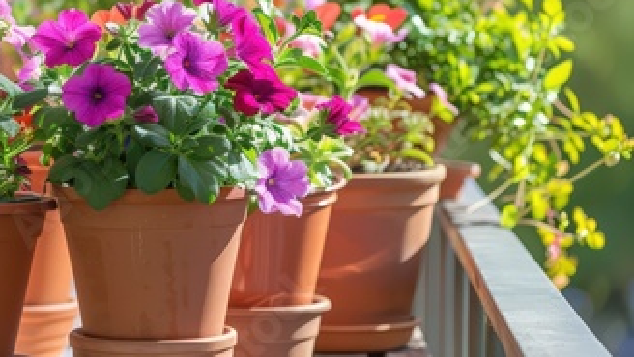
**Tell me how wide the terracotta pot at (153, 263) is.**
0.16 meters.

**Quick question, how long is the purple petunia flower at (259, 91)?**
0.07 meters.

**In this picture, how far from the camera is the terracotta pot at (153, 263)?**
2.40 meters.

